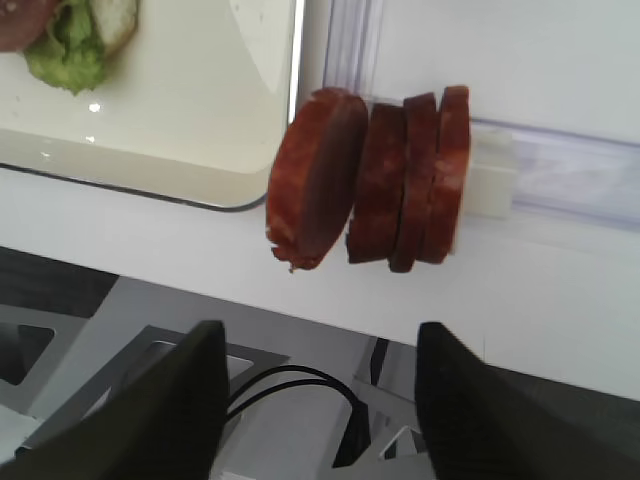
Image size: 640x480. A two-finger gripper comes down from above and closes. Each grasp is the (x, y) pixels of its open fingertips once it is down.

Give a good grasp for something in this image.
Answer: [[264, 176], [488, 191]]

